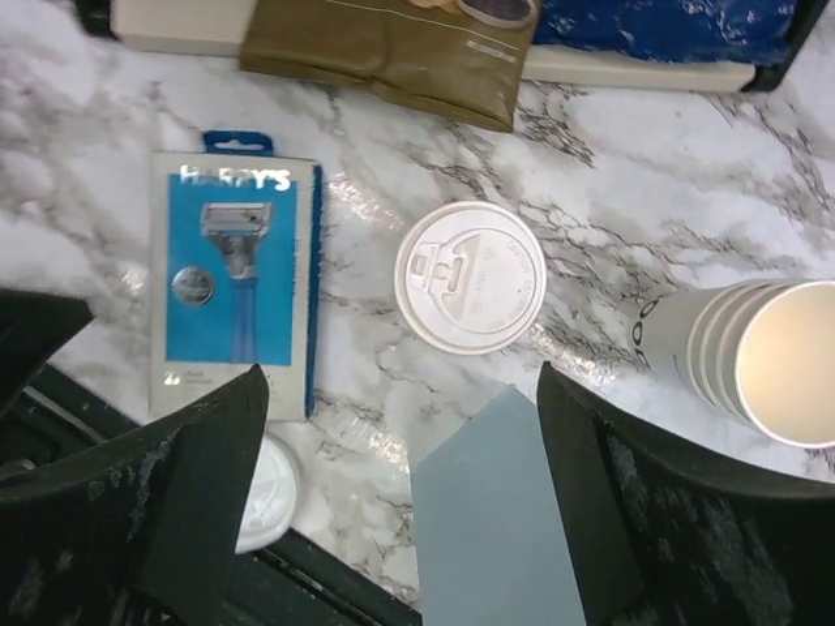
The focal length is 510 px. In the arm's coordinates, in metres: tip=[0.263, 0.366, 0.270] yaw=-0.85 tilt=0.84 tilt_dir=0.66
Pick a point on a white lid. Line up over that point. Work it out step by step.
White lid: at (471, 273)
Going straight down, the gripper lands at: (391, 330)
Gap right in the image ~ 0.045 m
Gap up in the image ~ 0.039 m
Image right, in the arm's axes = (cos(yaw), sin(yaw)) = (cos(-0.85), sin(-0.85)) = (0.660, -0.751)
Image up, in the arm's axes = (-sin(yaw), cos(yaw)) = (0.751, 0.660)
Move = gap right * image right + gap up * image up = 0.045 * (0.660, -0.751) + 0.039 * (0.751, 0.660) = (0.059, -0.008) m
Goal = tip + move = (0.263, 0.366) + (0.059, -0.008) = (0.322, 0.358) m
Length of the move = sqrt(0.059**2 + (-0.008)**2) = 0.060 m
Lined up before moving (within 0.02 m)? 0.060 >= 0.02, so no
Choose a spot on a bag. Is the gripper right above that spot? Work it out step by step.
Bag: at (445, 58)
Going straight down, the gripper lands at: (391, 330)
Gap right in the image ~ 0.037 m
Gap up in the image ~ 0.183 m
Image right, in the arm's axes = (cos(yaw), sin(yaw)) = (cos(-0.85), sin(-0.85)) = (0.660, -0.751)
Image up, in the arm's axes = (-sin(yaw), cos(yaw)) = (0.751, 0.660)
Move = gap right * image right + gap up * image up = 0.037 * (0.660, -0.751) + 0.183 * (0.751, 0.660) = (0.162, 0.093) m
Goal = tip + move = (0.263, 0.366) + (0.162, 0.093) = (0.425, 0.459) m
Length of the move = sqrt(0.162**2 + 0.093**2) = 0.187 m
Lined up (within 0.02 m)? 0.187 >= 0.02, so no
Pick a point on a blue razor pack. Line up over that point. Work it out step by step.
Blue razor pack: at (236, 215)
Going straight down, the gripper lands at: (391, 330)
Gap right in the image ~ -0.109 m
Gap up in the image ~ 0.085 m
Image right, in the arm's axes = (cos(yaw), sin(yaw)) = (cos(-0.85), sin(-0.85)) = (0.660, -0.751)
Image up, in the arm's axes = (-sin(yaw), cos(yaw)) = (0.751, 0.660)
Move = gap right * image right + gap up * image up = -0.109 * (0.660, -0.751) + 0.085 * (0.751, 0.660) = (-0.008, 0.138) m
Goal = tip + move = (0.263, 0.366) + (-0.008, 0.138) = (0.255, 0.504) m
Length of the move = sqrt((-0.008)**2 + 0.138**2) = 0.138 m
Lined up before moving (within 0.02 m)? 0.138 >= 0.02, so no
